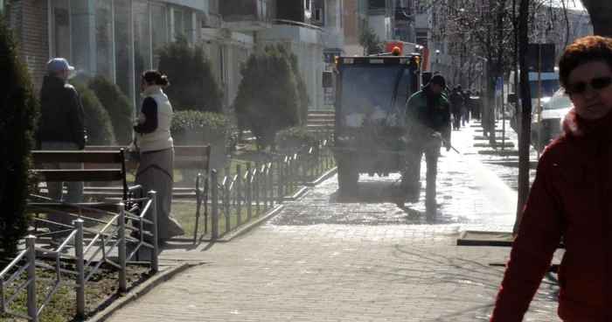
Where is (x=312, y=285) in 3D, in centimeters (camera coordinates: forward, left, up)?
(898, -5, -100)

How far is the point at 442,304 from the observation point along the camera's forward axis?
8.16m

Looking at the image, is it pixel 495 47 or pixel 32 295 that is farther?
pixel 495 47

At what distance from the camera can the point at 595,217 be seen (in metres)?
3.64

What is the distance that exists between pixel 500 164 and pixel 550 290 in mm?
18723

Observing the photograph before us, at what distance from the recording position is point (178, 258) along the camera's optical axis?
10547mm

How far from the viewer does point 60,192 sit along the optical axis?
37.4 feet

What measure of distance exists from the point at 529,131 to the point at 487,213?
3.63 metres

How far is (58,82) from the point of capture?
1136 centimetres

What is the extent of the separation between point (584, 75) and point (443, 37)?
29505 mm

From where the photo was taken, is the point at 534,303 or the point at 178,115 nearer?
the point at 534,303

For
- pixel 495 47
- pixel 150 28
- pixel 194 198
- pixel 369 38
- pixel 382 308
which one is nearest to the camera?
pixel 382 308

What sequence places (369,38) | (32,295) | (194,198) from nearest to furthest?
(32,295) < (194,198) < (369,38)

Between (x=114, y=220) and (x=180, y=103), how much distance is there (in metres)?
17.3

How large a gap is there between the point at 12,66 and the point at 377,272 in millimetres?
3557

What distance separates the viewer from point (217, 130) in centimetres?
2031

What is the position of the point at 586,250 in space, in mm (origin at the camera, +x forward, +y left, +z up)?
(3660, -919, -294)

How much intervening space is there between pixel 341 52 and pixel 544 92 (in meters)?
7.85

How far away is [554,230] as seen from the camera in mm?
3789

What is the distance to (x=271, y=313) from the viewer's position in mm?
7859

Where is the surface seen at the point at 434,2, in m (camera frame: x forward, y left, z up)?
(13.62, -1.57, 1.94)

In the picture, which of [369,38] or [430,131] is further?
[369,38]

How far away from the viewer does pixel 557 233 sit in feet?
12.5
